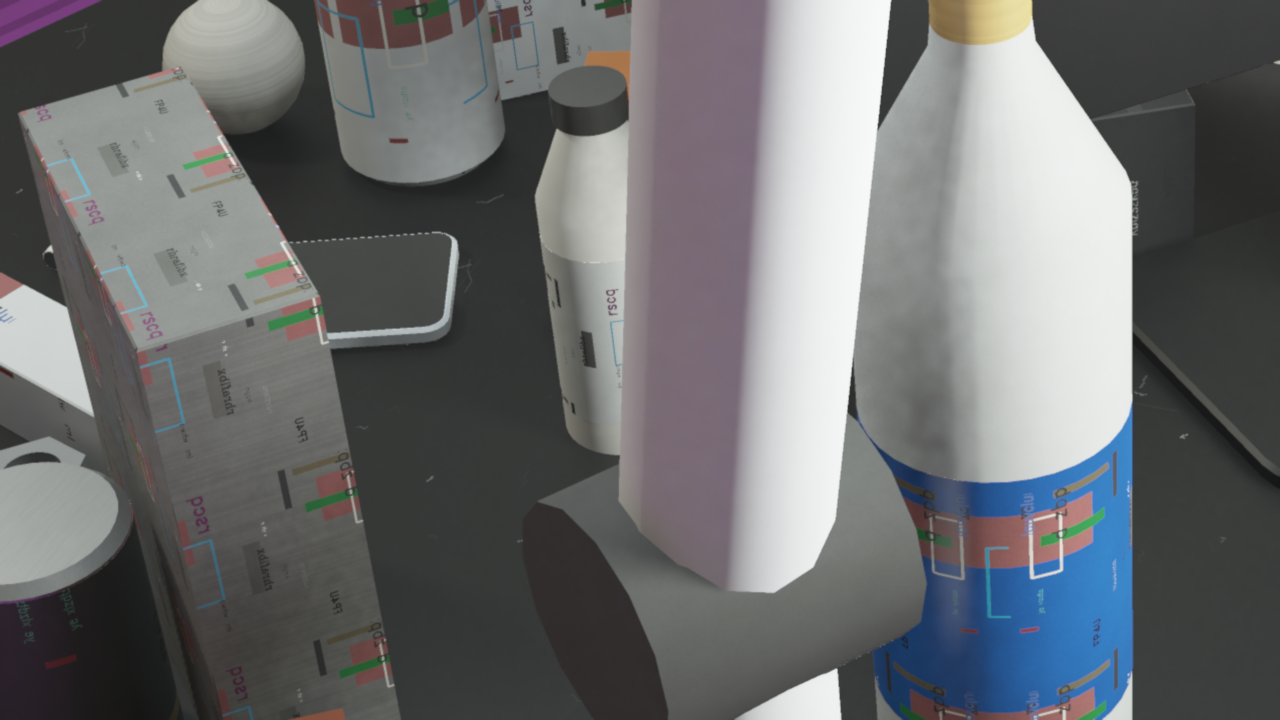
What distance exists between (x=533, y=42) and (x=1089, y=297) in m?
0.573

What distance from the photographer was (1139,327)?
49.59 inches

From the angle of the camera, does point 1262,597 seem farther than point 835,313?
Yes

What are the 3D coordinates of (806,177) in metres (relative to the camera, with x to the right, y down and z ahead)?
(0.040, -0.044, 0.750)

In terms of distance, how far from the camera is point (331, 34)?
4.520ft

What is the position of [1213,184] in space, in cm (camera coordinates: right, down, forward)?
(25.2, -7.7, 135.6)

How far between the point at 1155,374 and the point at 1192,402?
27 millimetres

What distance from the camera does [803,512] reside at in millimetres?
851

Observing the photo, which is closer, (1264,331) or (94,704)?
(94,704)

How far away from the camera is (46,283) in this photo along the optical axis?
1380 millimetres

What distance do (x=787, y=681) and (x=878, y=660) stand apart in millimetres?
164

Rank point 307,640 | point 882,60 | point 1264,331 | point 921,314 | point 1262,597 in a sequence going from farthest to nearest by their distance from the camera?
point 1264,331, point 1262,597, point 307,640, point 921,314, point 882,60

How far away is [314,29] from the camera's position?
1.542 metres

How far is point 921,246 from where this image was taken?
0.918 meters

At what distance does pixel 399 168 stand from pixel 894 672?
460 millimetres

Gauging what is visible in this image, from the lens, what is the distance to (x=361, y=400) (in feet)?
4.222

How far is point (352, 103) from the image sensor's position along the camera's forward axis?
1393 millimetres
